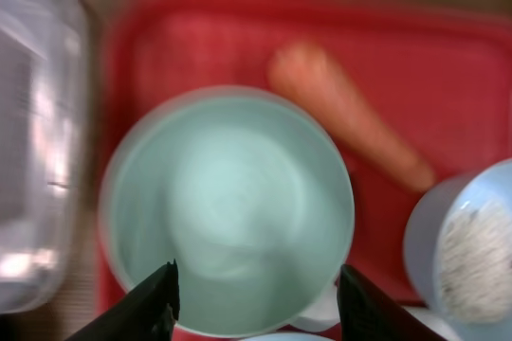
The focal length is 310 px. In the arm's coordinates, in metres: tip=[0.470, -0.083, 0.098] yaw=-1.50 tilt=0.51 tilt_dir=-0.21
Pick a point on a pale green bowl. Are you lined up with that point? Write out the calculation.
Pale green bowl: pixel (227, 195)
Spot straight below the gripper: (234, 229)
Error right in the picture ≈ -0.004 m
Error up in the picture ≈ 0.021 m
Picture right, in the arm's axes = (cos(yaw), sin(yaw)) = (cos(-1.50), sin(-1.50)) = (0.071, -0.997)
Picture up, in the arm's axes = (-sin(yaw), cos(yaw)) = (0.997, 0.071)
Move = error right × picture right + error up × picture up = -0.004 × (0.071, -0.997) + 0.021 × (0.997, 0.071) = (0.021, 0.005) m
New position = tip + move = (0.470, -0.083) + (0.021, 0.005) = (0.491, -0.078) m
Length of the move = √(0.021² + 0.005²) = 0.022 m
Lined up (within 0.02 m)? 0.022 ≥ 0.02, so no
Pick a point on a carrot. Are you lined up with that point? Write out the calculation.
Carrot: pixel (309, 80)
Spot straight below the gripper: (234, 229)
Error right in the picture ≈ 0.037 m
Error up in the picture ≈ 0.086 m
Picture right, in the arm's axes = (cos(yaw), sin(yaw)) = (cos(-1.50), sin(-1.50)) = (0.071, -0.997)
Picture up, in the arm's axes = (-sin(yaw), cos(yaw)) = (0.997, 0.071)
Move = error right × picture right + error up × picture up = 0.037 × (0.071, -0.997) + 0.086 × (0.997, 0.071) = (0.088, -0.031) m
New position = tip + move = (0.470, -0.083) + (0.088, -0.031) = (0.558, -0.114) m
Length of the move = √(0.088² + (-0.031)²) = 0.093 m
Lined up (within 0.02 m)? 0.093 ≥ 0.02, so no
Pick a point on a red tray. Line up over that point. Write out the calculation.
Red tray: pixel (450, 70)
Spot straight below the gripper: (234, 229)
Error right in the picture ≈ 0.155 m
Error up in the picture ≈ 0.111 m
Picture right, in the arm's axes = (cos(yaw), sin(yaw)) = (cos(-1.50), sin(-1.50)) = (0.071, -0.997)
Picture up, in the arm's axes = (-sin(yaw), cos(yaw)) = (0.997, 0.071)
Move = error right × picture right + error up × picture up = 0.155 × (0.071, -0.997) + 0.111 × (0.997, 0.071) = (0.122, -0.147) m
New position = tip + move = (0.470, -0.083) + (0.122, -0.147) = (0.592, -0.230) m
Length of the move = √(0.122² + (-0.147)²) = 0.191 m
Lined up before moving (within 0.02 m)? 0.191 ≥ 0.02, so no
